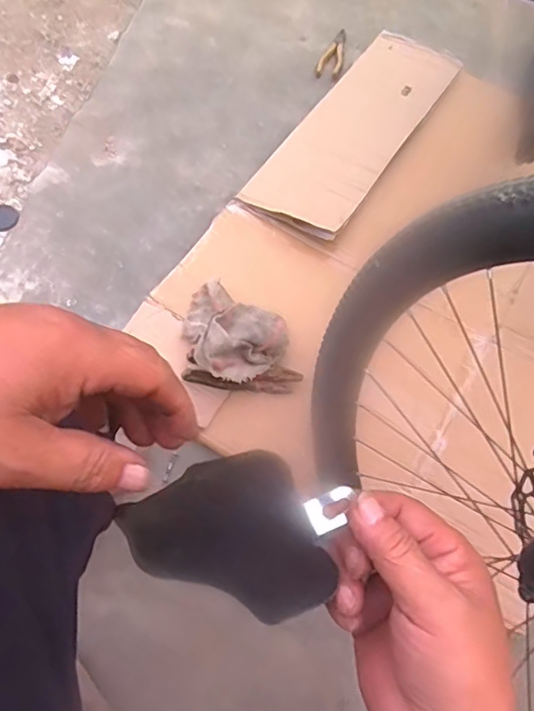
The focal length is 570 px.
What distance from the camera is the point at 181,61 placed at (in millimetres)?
1183

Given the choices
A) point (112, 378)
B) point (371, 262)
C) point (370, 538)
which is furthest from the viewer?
point (371, 262)

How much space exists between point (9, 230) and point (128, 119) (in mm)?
320

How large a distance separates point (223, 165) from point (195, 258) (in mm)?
230

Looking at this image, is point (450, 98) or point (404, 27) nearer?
point (450, 98)

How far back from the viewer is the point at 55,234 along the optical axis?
100.4 cm

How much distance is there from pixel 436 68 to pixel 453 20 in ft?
0.747

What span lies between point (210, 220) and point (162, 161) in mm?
164

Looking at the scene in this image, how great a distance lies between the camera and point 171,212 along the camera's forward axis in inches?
39.93

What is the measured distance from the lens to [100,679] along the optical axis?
0.711 meters

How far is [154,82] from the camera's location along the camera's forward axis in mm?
1154

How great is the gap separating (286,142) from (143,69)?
1.227 feet

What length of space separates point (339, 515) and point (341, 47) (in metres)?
1.185

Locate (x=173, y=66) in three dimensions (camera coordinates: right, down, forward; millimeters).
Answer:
(-195, -600, 1175)

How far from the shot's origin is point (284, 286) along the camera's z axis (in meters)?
1.006

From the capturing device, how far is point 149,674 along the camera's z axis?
2.344 feet

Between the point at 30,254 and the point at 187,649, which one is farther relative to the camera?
the point at 30,254

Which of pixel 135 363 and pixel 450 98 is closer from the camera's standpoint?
pixel 135 363

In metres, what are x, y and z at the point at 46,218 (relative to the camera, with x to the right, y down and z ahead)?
(-0.396, -0.245, 1.016)

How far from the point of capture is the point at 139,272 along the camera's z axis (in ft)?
3.195

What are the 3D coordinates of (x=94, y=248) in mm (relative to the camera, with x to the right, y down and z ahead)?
(-301, -188, 990)

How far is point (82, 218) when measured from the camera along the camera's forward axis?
1.018 meters

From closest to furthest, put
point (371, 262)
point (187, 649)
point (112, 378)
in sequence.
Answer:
point (112, 378), point (371, 262), point (187, 649)
